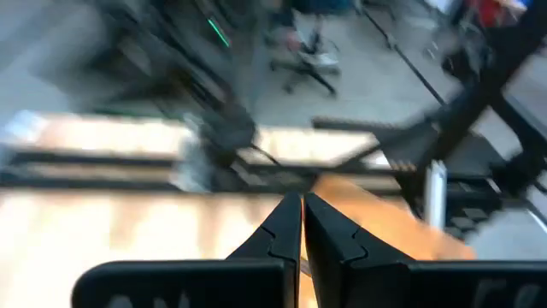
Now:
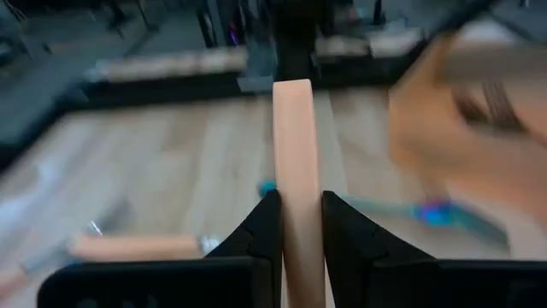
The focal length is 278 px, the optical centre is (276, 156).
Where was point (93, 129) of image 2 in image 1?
[32, 213]
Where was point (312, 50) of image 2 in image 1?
[236, 166]
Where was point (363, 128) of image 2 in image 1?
hidden
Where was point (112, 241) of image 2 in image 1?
out of view
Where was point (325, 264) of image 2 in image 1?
on the gripper
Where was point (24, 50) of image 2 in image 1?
out of view
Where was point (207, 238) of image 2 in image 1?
out of view
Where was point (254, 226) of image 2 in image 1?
on the gripper
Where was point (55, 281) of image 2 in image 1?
on the gripper
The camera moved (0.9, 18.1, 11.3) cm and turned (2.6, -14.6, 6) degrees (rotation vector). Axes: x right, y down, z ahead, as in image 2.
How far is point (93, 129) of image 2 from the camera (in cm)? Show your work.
In image 1: (32, 213)
Lens distortion: small
Corrected for the turn = (32, 213) rotated by (-2.6, 14.6, -6) degrees = (141, 234)
Disparity in y = 234 - 129 = 105 px
Pixels from centre = 234 - 156 = 78 px
Depth = (focal length * move down - pixels from centre * move ahead) / disparity = (278 * 18.1 - 78 * 11.3) / 105 = (5031.8 - 881.4) / 105 = 4150.4 / 105 = 39.5 cm
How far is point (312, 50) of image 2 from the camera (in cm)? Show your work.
In image 1: (236, 166)
Lens distortion: small
Corrected for the turn = (236, 166) rotated by (-2.6, 14.6, -6) degrees = (309, 179)
Disparity in y = 179 - 50 = 129 px
Pixels from centre = 179 - 156 = 23 px
Depth = (focal length * move down - pixels from centre * move ahead) / disparity = (278 * 18.1 - 23 * 11.3) / 129 = (5031.8 - 259.9) / 129 = 4771.9 / 129 = 37.0 cm
